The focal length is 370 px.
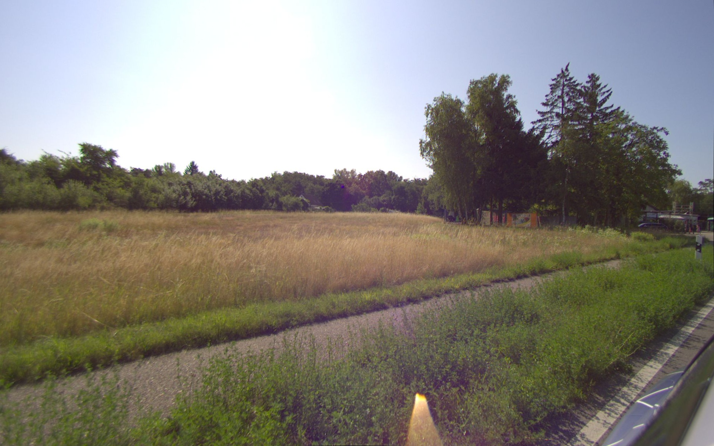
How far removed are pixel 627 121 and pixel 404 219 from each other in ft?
76.7

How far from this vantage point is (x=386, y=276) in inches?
319

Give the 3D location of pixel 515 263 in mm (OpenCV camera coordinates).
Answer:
(4751, 1253, 10732)

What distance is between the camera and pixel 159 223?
2403cm

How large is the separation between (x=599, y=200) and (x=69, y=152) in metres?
67.1

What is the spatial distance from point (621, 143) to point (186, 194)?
5952cm

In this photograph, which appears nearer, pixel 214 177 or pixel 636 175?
pixel 636 175

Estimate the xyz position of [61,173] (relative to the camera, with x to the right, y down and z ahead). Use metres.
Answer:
(-41.91, -6.26, 53.30)

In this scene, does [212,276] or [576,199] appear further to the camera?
[576,199]

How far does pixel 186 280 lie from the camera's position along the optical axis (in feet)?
20.2

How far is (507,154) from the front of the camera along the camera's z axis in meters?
42.1

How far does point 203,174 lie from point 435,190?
5188cm

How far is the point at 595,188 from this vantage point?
34662 millimetres

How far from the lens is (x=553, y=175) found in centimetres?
3449

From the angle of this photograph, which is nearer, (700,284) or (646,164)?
(700,284)

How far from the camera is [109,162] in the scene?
60.0 metres

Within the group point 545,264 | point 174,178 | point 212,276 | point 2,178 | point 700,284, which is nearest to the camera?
point 212,276

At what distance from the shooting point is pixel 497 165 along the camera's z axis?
135 ft

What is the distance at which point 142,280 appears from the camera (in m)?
5.56

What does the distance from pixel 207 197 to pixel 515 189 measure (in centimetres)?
4855

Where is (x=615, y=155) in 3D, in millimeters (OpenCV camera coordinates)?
(24107, -5576, 33839)

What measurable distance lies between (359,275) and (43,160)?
60195mm

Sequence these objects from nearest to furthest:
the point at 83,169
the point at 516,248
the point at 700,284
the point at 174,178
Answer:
the point at 700,284 → the point at 516,248 → the point at 83,169 → the point at 174,178
